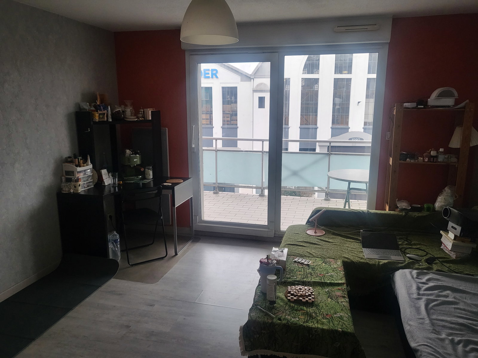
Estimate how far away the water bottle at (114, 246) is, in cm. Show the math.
Endpoints: (114, 230), (116, 260)
Actual span ≈ 31.1 cm
Span in the image = sqrt((116 - 114)^2 + (260 - 230)^2) = 30 px
Focal length ≈ 360 px
Depth = focal length * actual span / span in the image = 360 * 31.1 / 30 = 373.2 cm
